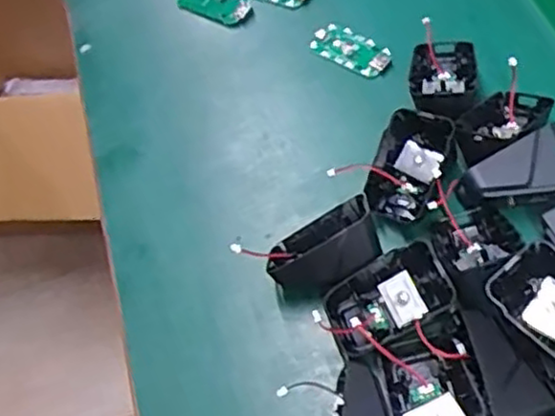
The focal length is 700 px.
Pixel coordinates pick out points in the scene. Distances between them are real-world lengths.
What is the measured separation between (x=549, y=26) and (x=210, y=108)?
0.266 metres

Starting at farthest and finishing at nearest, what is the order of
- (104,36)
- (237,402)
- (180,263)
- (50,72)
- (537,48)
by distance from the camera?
(50,72) → (104,36) → (537,48) → (180,263) → (237,402)

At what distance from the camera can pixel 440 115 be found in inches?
16.89

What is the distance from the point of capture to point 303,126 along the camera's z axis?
19.41 inches

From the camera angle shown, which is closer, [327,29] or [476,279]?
[476,279]

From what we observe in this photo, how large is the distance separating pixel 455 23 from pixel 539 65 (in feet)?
0.230

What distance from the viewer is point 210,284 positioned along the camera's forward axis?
1.421ft

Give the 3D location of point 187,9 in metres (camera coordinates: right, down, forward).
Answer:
(-0.073, -0.162, 0.570)

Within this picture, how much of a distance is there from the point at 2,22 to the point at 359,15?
103.3cm

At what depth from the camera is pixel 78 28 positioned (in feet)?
1.864

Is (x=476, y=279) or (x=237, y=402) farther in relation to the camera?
(x=237, y=402)

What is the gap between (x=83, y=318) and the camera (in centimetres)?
129.9

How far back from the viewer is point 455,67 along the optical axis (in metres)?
0.487

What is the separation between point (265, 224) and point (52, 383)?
0.966m

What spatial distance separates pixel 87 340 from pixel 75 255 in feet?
0.521

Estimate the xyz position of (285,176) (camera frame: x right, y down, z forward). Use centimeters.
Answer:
(0.6, -2.1, 47.2)

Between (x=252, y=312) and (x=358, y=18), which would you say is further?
(x=358, y=18)

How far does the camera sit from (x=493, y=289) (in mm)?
356

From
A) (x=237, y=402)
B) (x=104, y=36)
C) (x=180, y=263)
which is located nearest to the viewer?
(x=237, y=402)

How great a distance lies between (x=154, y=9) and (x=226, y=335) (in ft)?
0.947

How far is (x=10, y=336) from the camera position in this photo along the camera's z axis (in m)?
1.356

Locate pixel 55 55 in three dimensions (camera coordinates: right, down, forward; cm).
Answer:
(-44.9, -31.1, 145.4)

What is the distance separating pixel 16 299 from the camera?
4.471 feet
